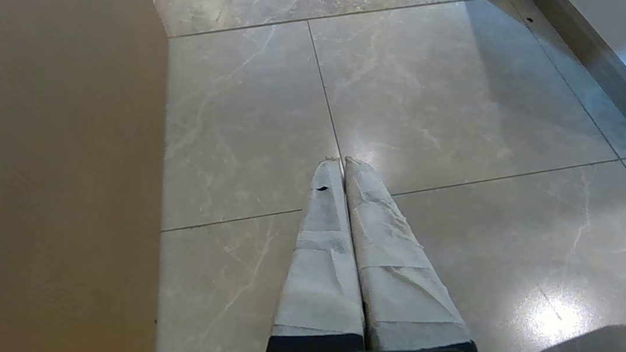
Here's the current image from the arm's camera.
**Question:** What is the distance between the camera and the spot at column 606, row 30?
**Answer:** The distance from the camera to the spot at column 606, row 30 is 95.1 cm.

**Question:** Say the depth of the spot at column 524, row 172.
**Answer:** From the look of it, the spot at column 524, row 172 is 84.3 cm from the camera.

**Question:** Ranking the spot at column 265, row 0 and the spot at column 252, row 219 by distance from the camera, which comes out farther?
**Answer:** Of the two, the spot at column 265, row 0 and the spot at column 252, row 219, the farther is the spot at column 265, row 0.

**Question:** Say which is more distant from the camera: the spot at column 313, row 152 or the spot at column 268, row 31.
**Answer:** Measured from the camera, the farther of the spot at column 313, row 152 and the spot at column 268, row 31 is the spot at column 268, row 31.

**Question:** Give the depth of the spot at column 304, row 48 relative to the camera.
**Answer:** The spot at column 304, row 48 appears at a camera distance of 107.9 cm.

